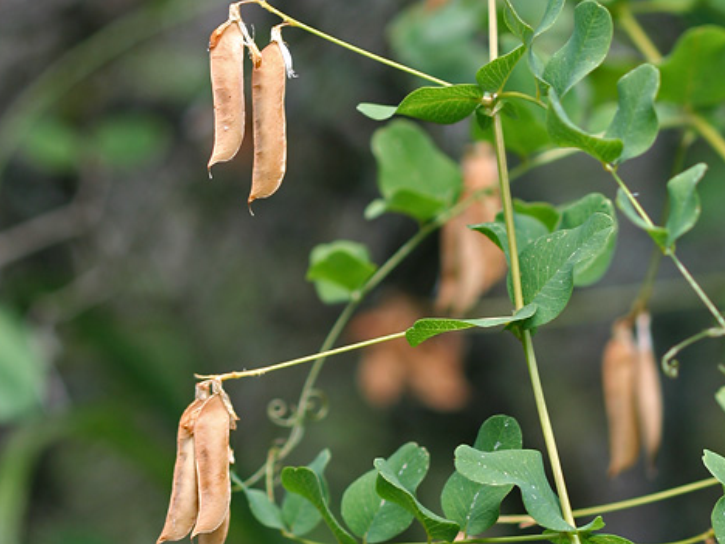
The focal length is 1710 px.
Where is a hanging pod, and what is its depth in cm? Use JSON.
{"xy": [270, 117], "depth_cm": 29.5}
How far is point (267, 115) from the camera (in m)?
0.295
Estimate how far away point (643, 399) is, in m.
0.363
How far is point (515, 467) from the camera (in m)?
0.286
